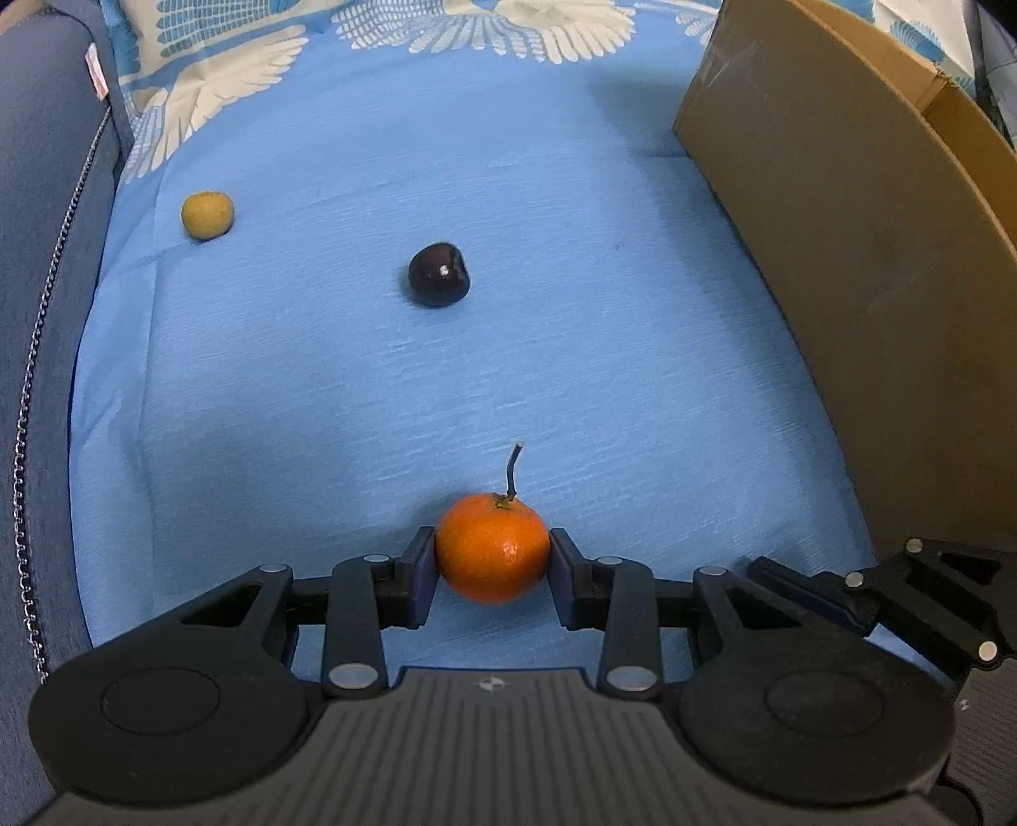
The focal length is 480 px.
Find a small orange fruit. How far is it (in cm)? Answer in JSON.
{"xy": [492, 546], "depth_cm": 13.0}
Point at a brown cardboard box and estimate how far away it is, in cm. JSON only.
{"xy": [866, 185], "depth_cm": 13.7}
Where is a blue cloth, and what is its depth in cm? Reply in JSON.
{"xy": [270, 405], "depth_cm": 18.4}
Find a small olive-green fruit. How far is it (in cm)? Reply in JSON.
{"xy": [206, 213], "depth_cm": 19.4}
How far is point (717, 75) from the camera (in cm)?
19.7
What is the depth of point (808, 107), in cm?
14.9
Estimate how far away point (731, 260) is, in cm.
22.8
